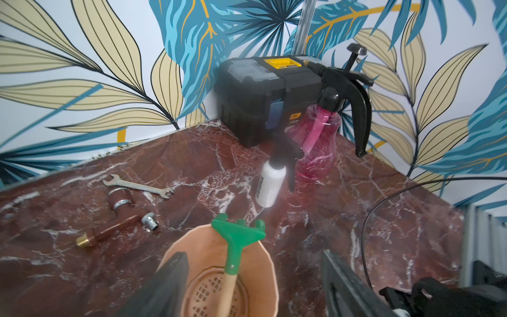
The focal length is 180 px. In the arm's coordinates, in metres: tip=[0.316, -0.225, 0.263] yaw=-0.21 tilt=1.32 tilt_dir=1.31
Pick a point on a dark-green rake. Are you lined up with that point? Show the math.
Dark-green rake: pixel (236, 233)
Where the gripper would land, going straight down: below the picture
Error right in the picture ≈ 0.000 m
Error up in the picture ≈ 0.075 m
Picture right, in the arm's axes = (cos(yaw), sin(yaw)) = (cos(-0.21), sin(-0.21)) = (0.978, -0.208)
Picture up, in the arm's axes = (-sin(yaw), cos(yaw)) = (0.208, 0.978)
Move = error right × picture right + error up × picture up = 0.000 × (0.978, -0.208) + 0.075 × (0.208, 0.978) = (0.016, 0.073) m
Goal = tip + move = (0.316, -0.225) + (0.016, 0.073) = (0.332, -0.152) m
Distance to move = √(0.016² + 0.073²) = 0.075 m
Lined up (within 0.02 m)? 0.075 ≥ 0.02, so no
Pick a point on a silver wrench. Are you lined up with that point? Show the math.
Silver wrench: pixel (137, 186)
Where the gripper would land, going straight down: below the picture
Error right in the picture ≈ -0.213 m
Error up in the picture ≈ 0.213 m
Picture right, in the arm's axes = (cos(yaw), sin(yaw)) = (cos(-0.21), sin(-0.21)) = (0.978, -0.208)
Picture up, in the arm's axes = (-sin(yaw), cos(yaw)) = (0.208, 0.978)
Move = error right × picture right + error up × picture up = -0.213 × (0.978, -0.208) + 0.213 × (0.208, 0.978) = (-0.164, 0.253) m
Goal = tip + move = (0.316, -0.225) + (-0.164, 0.253) = (0.152, 0.028) m
Distance to move = √((-0.164)² + 0.253²) = 0.302 m
Lined up (within 0.02 m)? 0.302 ≥ 0.02, so no
